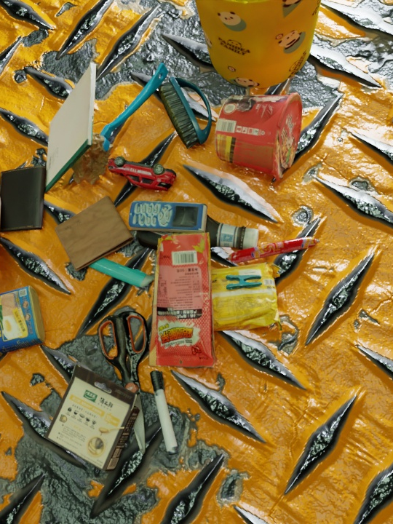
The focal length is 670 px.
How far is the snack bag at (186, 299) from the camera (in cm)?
103.1
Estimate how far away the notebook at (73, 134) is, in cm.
114.9
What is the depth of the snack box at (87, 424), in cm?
102.5
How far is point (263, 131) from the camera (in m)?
1.04
